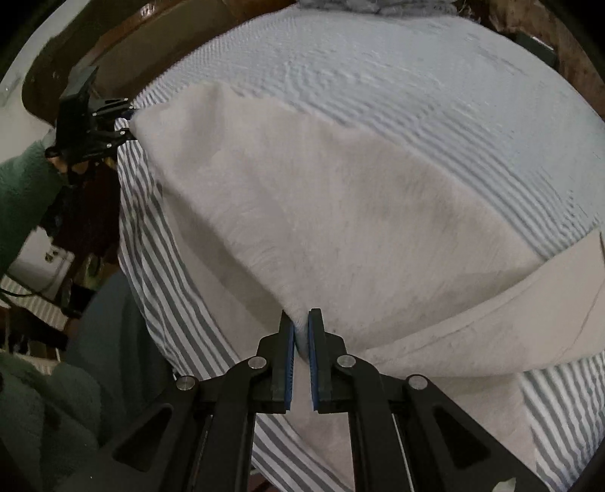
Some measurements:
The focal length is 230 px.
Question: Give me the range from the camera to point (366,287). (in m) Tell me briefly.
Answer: From the viewpoint of this photo, point (366,287) is 0.161 m away.

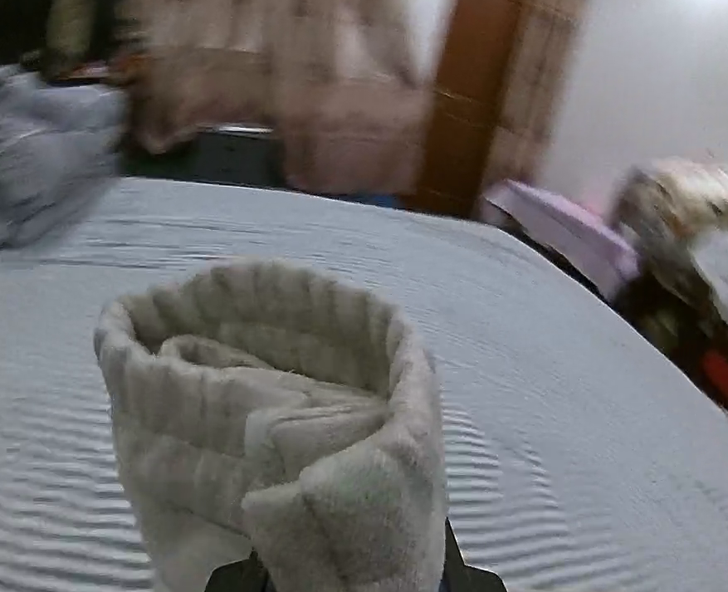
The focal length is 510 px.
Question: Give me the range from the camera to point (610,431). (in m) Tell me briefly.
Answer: From the viewpoint of this photo, point (610,431) is 0.601 m away.

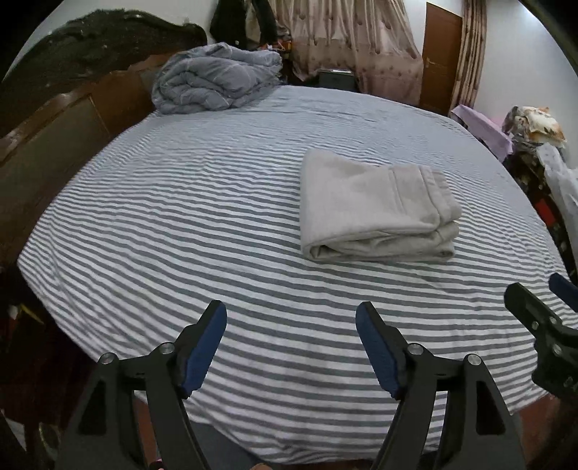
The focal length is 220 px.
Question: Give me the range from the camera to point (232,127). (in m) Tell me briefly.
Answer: From the viewpoint of this photo, point (232,127) is 0.615 m away.

